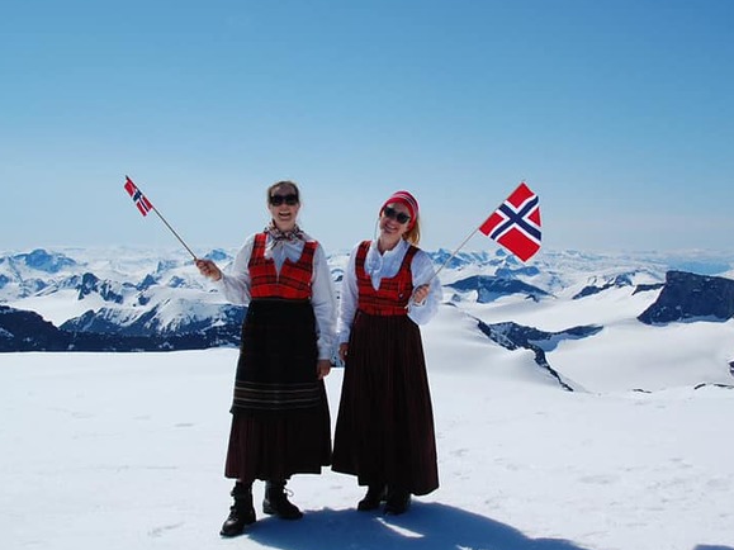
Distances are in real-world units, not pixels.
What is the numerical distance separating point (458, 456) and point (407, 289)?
3.62 meters

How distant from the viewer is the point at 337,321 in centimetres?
593

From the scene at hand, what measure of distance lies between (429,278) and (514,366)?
74.8m

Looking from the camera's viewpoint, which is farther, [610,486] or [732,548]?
[610,486]

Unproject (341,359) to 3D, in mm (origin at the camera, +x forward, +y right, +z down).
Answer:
(5871, -240, 794)

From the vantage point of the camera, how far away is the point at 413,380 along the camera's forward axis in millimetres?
5656

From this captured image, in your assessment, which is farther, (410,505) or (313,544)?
(410,505)

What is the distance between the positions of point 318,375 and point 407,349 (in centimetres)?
84

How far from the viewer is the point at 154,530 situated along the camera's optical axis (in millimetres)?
5237

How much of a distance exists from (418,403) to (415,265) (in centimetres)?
125

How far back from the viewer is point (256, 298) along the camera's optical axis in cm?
553

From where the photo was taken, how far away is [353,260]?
19.3ft

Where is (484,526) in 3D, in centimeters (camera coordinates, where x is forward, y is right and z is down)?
(535, 100, 215)

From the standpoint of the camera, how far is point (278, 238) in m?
5.52

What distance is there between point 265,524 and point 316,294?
2.02 m

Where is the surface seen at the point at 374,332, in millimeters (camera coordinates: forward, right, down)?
(5658, 68, 524)

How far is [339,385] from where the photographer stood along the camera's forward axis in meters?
19.0

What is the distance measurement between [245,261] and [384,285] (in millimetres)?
1289

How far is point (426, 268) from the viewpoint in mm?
5650

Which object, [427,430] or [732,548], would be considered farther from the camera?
[427,430]

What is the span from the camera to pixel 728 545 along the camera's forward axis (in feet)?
15.5
